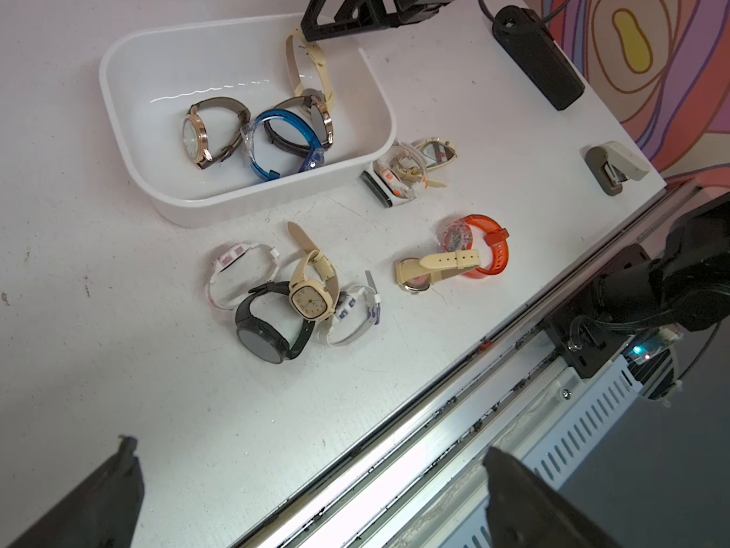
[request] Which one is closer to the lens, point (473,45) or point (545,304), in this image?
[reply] point (545,304)
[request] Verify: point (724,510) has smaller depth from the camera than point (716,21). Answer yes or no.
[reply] Yes.
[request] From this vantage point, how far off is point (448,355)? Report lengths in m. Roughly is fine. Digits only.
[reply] 0.37
